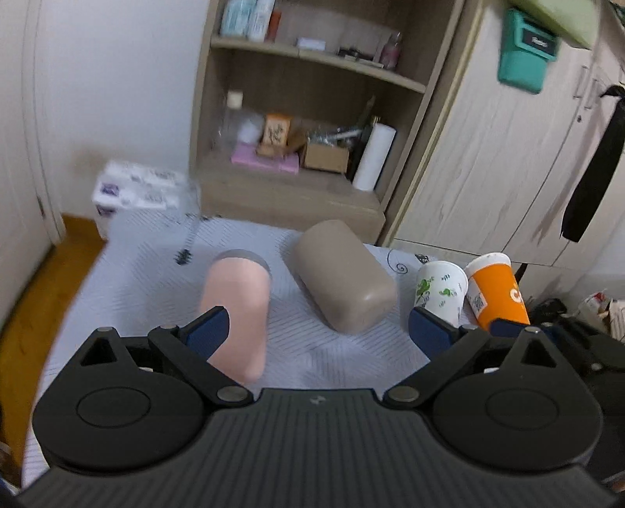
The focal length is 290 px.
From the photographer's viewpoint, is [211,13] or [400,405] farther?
[211,13]

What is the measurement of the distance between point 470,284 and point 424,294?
0.337 feet

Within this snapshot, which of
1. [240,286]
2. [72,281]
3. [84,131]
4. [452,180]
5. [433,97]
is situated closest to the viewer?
[240,286]

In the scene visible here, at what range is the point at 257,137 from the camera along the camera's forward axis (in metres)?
0.76

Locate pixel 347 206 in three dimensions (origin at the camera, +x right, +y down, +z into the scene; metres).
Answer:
(0.073, -0.081, 0.676)

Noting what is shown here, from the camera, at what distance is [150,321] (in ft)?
0.77

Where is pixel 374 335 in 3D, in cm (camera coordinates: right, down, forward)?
(6.2, 9.9, 29.4)

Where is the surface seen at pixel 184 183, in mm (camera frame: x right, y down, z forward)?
(-383, -171, 786)

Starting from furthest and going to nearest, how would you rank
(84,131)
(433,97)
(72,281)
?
(72,281) > (84,131) > (433,97)

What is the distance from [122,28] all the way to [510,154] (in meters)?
1.21

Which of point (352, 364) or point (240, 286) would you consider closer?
point (240, 286)

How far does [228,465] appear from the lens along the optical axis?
0.04 metres

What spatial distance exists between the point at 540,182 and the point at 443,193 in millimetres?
312

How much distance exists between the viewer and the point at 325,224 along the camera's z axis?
304 mm

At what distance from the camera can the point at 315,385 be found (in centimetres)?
23.5

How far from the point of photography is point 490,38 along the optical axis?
1.286 ft

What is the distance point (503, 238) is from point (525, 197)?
0.14 m

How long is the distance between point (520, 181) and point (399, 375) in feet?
2.05

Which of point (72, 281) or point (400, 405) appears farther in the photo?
point (72, 281)

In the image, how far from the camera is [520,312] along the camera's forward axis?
11.48 inches

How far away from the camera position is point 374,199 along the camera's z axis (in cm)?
72.7

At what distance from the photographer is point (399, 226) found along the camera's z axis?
67.8 centimetres

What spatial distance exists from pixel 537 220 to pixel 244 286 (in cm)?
85.4
